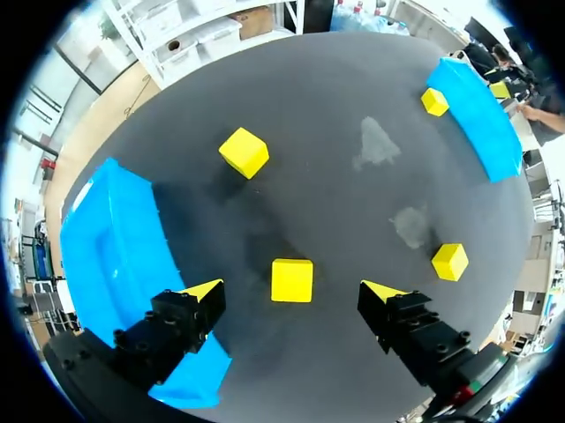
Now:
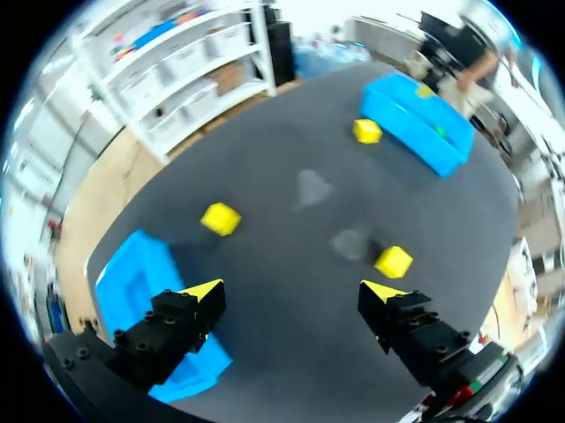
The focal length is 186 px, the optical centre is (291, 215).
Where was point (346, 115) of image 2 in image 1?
[412, 79]
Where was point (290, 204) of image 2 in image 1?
[347, 156]
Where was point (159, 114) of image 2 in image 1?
[173, 48]
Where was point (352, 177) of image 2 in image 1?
[419, 146]
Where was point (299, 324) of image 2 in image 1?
[333, 324]
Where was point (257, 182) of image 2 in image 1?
[302, 116]
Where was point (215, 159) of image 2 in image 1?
[244, 80]
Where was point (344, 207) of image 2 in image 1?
[410, 179]
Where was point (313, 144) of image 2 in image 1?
[377, 93]
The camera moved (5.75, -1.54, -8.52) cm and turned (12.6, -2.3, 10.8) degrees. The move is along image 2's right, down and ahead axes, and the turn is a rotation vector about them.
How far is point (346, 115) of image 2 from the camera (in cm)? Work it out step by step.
Same point in image 1: (412, 79)
Lens distortion: too large to triangulate
Depth by eye: about 33.5 cm
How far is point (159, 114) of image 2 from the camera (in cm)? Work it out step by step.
Same point in image 1: (173, 48)
Lens distortion: too large to triangulate
Depth by eye: about 89.2 cm
